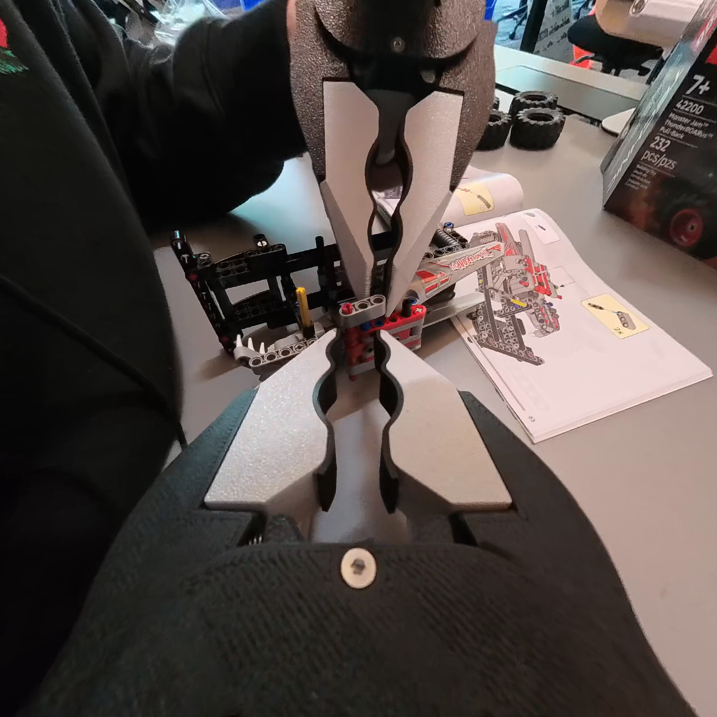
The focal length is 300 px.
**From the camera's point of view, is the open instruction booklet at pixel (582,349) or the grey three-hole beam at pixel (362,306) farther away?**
the open instruction booklet

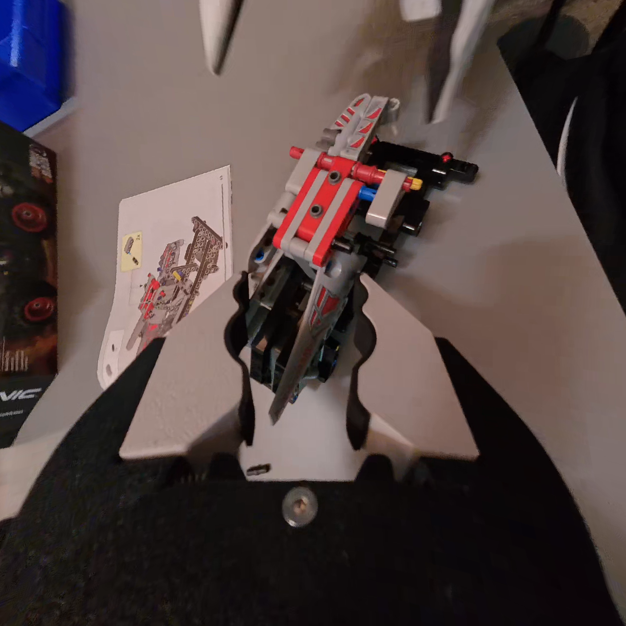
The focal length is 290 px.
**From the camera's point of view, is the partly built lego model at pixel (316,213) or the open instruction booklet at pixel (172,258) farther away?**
the open instruction booklet

